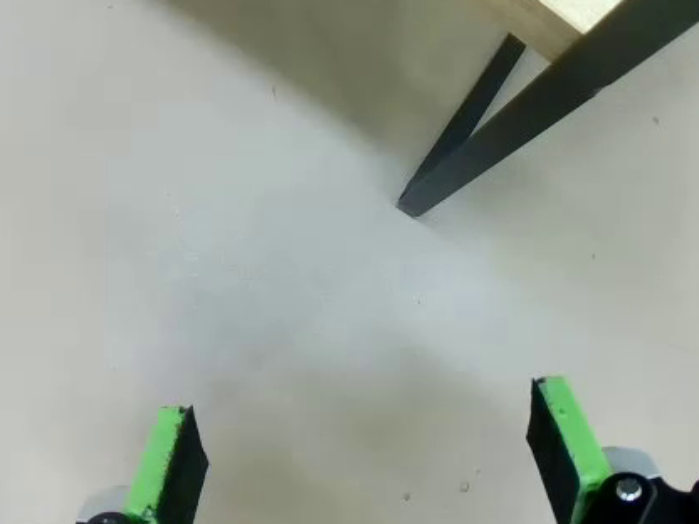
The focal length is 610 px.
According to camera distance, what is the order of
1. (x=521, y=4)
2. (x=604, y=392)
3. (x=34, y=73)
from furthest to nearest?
(x=604, y=392)
(x=34, y=73)
(x=521, y=4)

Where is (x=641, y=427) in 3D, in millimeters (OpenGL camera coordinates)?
(146, -85, -274)

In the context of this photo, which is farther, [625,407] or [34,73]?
[625,407]

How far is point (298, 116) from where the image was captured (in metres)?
0.266

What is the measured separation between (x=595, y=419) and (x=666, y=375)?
1.86 inches

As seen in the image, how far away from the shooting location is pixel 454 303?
0.267 m

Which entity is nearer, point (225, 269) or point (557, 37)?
point (557, 37)

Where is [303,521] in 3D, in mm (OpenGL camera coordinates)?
(-20, -114, -248)

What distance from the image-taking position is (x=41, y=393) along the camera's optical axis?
23.8 centimetres

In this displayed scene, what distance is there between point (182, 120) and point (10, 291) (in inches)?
4.32

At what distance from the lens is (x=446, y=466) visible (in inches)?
10.21

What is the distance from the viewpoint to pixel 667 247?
0.286 metres

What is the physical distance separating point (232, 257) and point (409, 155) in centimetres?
9.1

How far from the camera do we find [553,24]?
0.112 m

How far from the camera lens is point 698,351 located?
0.283 m

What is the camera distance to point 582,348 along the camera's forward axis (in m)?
0.274

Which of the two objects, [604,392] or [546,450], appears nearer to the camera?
[546,450]

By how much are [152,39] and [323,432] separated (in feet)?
0.639

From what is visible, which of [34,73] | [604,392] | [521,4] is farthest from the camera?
[604,392]

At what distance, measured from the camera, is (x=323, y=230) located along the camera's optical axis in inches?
10.32

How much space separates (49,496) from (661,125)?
356 millimetres

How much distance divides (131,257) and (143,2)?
123 millimetres

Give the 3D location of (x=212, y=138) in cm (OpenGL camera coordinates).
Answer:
(-6.1, 5.4, -26.0)
